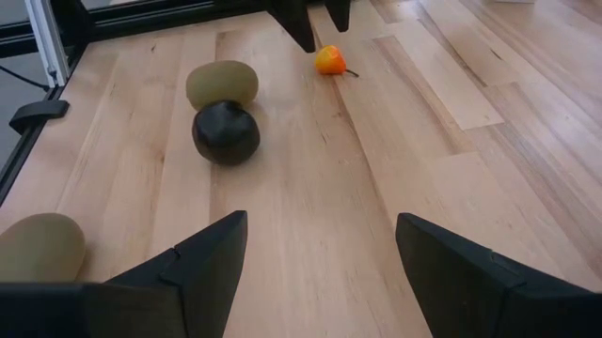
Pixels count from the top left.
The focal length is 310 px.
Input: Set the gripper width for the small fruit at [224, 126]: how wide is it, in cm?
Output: 5.4 centimeters.
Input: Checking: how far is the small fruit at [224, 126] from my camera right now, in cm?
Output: 24.8 centimeters.
